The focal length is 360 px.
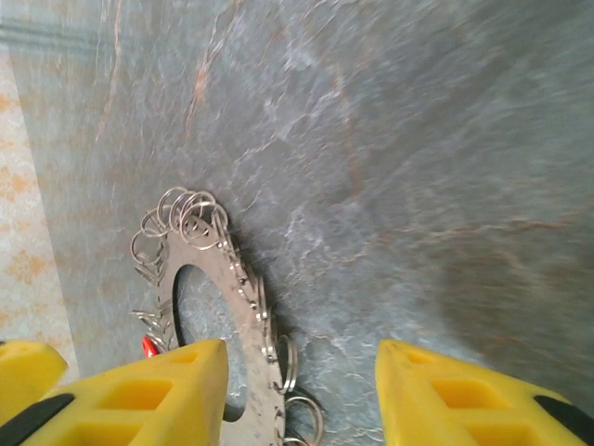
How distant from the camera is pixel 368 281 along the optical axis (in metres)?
0.115

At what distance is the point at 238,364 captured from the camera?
0.610ft

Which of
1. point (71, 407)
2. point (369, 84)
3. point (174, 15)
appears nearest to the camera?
point (71, 407)

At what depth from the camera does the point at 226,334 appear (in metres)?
0.190

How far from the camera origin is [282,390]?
0.478 feet

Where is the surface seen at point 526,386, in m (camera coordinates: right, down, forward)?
(0.042, 0.031, 0.066)

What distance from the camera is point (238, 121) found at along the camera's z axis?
0.152 meters

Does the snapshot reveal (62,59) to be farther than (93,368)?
No

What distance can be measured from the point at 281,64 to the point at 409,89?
53 millimetres

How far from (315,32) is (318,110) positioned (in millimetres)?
24

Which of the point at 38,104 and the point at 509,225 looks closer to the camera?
the point at 509,225

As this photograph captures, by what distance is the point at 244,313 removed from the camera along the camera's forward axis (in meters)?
0.158

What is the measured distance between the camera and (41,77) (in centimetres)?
42.4

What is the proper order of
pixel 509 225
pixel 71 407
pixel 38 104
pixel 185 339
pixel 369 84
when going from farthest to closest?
1. pixel 38 104
2. pixel 185 339
3. pixel 369 84
4. pixel 509 225
5. pixel 71 407

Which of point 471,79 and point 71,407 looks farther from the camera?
point 471,79

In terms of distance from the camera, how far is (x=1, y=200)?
0.598 meters

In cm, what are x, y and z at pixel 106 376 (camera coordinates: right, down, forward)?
(-3.8, 3.1, 7.0)

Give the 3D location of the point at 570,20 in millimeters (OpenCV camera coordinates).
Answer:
(52, -38, 69)

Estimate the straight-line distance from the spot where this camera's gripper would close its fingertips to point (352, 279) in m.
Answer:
0.035

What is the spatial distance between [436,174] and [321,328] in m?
0.072

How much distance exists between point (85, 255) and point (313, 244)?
36.5cm

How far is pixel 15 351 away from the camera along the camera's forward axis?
0.555 feet

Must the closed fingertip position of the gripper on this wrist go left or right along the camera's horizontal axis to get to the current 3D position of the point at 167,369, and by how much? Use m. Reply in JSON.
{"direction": "left", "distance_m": 0.027}

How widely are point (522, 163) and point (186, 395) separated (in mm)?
83

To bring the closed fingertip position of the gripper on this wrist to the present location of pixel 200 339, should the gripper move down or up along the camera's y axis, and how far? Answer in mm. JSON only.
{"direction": "down", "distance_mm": 36}

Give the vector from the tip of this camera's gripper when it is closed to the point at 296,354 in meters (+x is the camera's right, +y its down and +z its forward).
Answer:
(-0.002, 0.020, 0.055)

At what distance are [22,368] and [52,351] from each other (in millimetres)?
12
